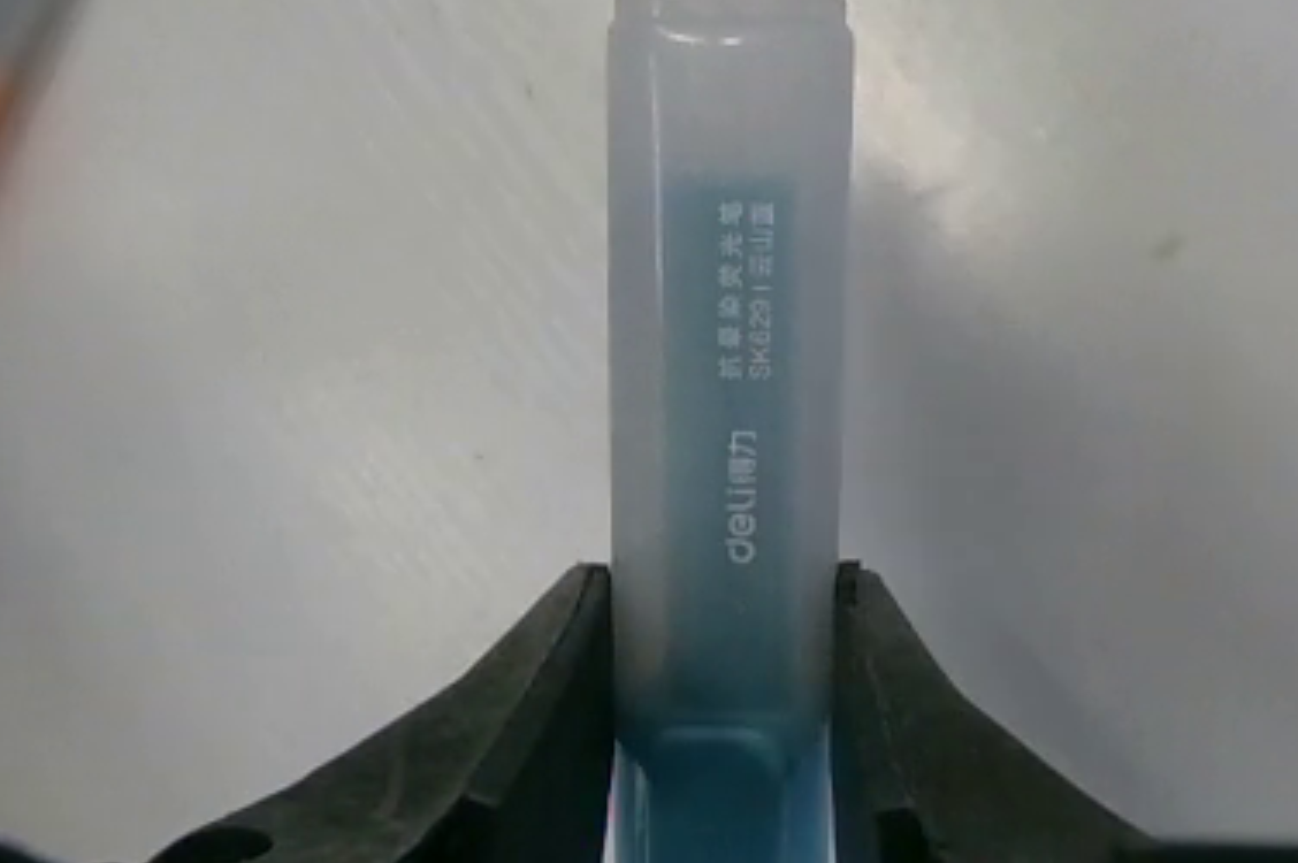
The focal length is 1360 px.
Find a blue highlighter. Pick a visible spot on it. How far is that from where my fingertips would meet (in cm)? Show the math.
Where the fingertips would meet: at (722, 599), depth ≈ 14.9 cm
Blue highlighter: at (730, 298), depth ≈ 12.4 cm
Forward = object depth − fingertip depth = 12.4 − 14.9 = -2.5 cm
Right of the fingertips ≈ 0.2 cm
Down from the fingertips ≈ -3.1 cm
Total distance = √(forward² + right² + down²) = √((-2.5)² + 0.2² + (-3.1)²) = 4.0 cm
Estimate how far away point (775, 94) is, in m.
0.123
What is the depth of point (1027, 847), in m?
0.075
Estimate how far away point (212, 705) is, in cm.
24.8
